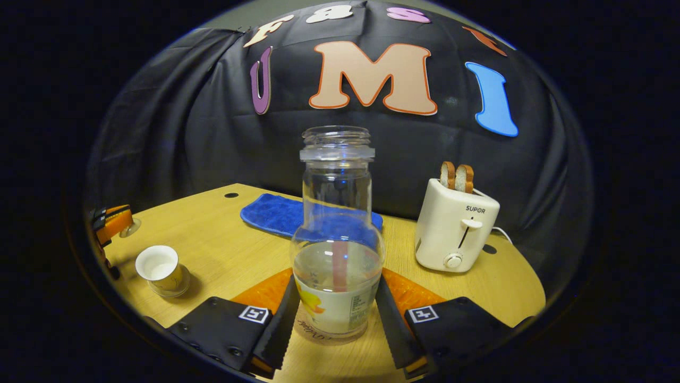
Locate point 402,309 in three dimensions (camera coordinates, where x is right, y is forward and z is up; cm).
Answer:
(3.7, 7.4, -7.6)

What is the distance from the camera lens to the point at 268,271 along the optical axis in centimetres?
24.4

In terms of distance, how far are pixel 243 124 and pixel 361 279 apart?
791 millimetres

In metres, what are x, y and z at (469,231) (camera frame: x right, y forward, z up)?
(0.212, 0.214, -0.066)

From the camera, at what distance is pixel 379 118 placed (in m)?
0.428

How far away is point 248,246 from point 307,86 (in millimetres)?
565

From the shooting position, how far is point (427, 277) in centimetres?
25.1

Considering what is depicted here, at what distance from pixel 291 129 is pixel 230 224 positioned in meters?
0.404

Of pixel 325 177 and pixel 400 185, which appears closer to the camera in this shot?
pixel 325 177

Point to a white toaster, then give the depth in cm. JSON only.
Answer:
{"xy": [453, 231], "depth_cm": 22.9}

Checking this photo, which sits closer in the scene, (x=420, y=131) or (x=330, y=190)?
(x=330, y=190)

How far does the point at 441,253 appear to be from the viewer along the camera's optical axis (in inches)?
9.72

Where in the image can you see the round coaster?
(313, 332)

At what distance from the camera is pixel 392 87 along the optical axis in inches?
14.74

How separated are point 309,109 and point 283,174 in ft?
0.944

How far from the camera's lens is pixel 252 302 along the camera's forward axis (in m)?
0.074

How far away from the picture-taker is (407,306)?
7.5 cm

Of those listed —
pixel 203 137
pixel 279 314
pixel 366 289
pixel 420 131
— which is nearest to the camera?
pixel 279 314

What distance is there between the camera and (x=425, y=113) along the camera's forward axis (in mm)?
375

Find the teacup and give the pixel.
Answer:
(162, 271)
